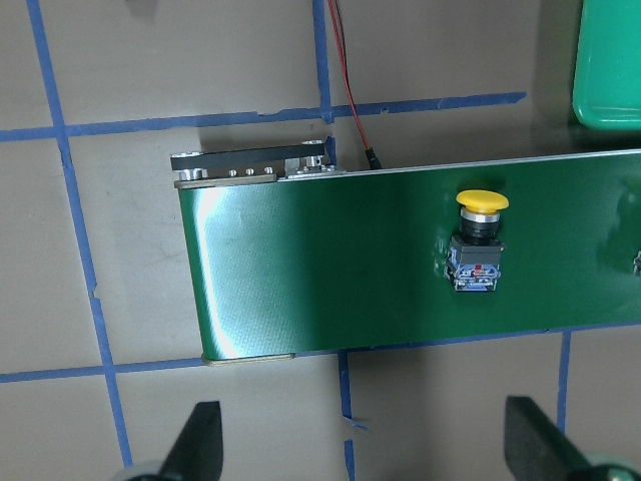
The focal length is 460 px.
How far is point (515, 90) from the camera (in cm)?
42.6
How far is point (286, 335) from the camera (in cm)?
39.6
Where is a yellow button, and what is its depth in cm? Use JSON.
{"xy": [477, 200], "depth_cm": 36.2}
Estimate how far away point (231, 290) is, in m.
0.384
